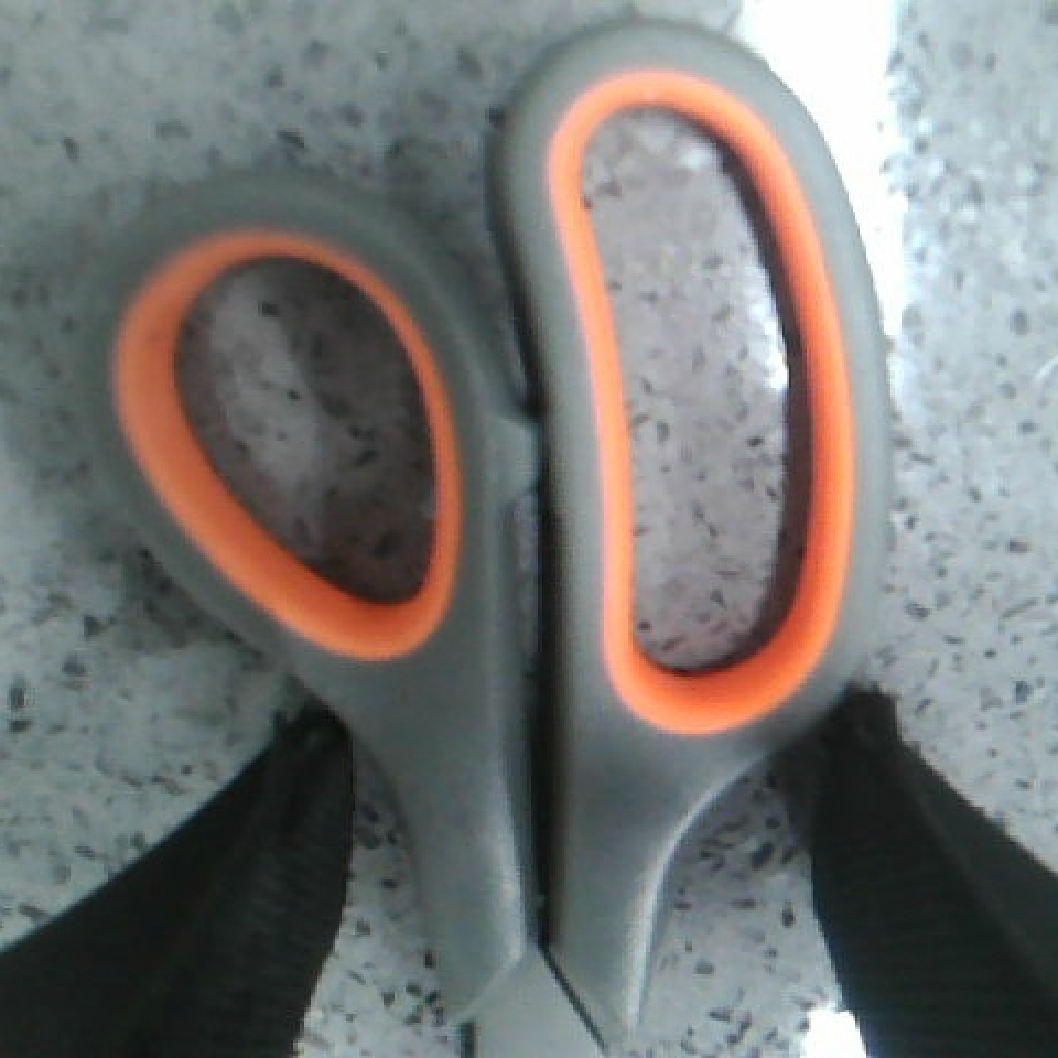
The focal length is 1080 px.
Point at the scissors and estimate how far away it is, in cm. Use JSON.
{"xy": [549, 805], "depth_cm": 11.8}
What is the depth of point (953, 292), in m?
0.113
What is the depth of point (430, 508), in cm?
11.9
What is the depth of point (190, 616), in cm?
12.2
